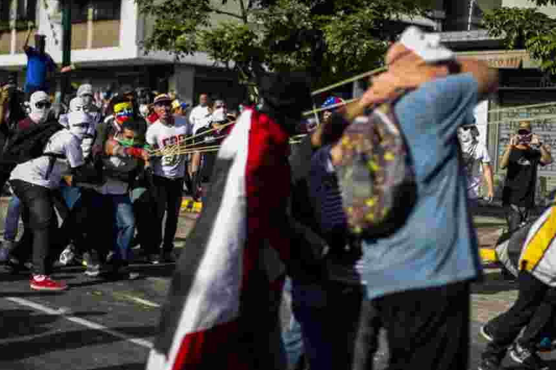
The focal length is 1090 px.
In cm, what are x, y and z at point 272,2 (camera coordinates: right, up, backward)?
(-11, 340, -2027)

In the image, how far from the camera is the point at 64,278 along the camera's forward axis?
1060cm

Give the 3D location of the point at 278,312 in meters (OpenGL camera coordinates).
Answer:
(0.00, -0.56, -4.83)

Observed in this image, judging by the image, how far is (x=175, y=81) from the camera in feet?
114

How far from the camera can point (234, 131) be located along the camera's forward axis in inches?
184

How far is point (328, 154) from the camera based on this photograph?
4.99 meters

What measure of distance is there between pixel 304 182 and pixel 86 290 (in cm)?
534

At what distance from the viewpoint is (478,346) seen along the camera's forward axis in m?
8.33

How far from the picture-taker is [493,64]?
2574cm

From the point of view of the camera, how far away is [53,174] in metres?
9.90

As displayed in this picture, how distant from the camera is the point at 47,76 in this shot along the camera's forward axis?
17674 mm

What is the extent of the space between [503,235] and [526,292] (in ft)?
1.47

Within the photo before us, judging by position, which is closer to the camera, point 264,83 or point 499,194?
point 264,83

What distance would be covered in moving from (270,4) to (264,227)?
16.1 meters

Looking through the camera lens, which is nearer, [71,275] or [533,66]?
[71,275]

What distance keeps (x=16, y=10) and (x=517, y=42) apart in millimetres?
31653

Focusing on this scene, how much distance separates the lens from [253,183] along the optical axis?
4.55 metres

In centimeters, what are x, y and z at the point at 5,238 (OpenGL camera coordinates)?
(-278, -55, -1114)

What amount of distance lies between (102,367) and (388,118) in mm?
3392

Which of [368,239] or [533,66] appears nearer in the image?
[368,239]

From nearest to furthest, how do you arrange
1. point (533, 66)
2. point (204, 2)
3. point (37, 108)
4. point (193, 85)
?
point (37, 108)
point (204, 2)
point (533, 66)
point (193, 85)

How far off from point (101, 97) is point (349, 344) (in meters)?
24.1

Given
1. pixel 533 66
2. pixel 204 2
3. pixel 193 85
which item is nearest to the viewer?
pixel 204 2
